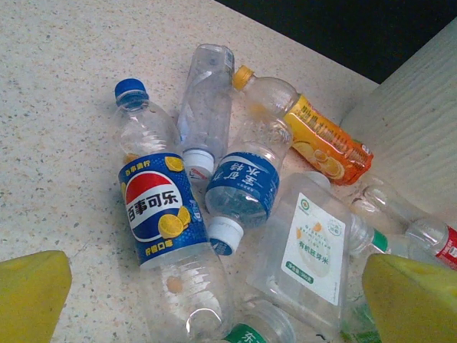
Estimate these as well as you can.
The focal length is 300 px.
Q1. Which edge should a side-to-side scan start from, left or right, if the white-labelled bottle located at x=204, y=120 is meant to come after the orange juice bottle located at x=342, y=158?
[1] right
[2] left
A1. 1

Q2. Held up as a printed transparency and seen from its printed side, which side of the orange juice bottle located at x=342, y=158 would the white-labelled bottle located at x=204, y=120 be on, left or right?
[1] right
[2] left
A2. 2

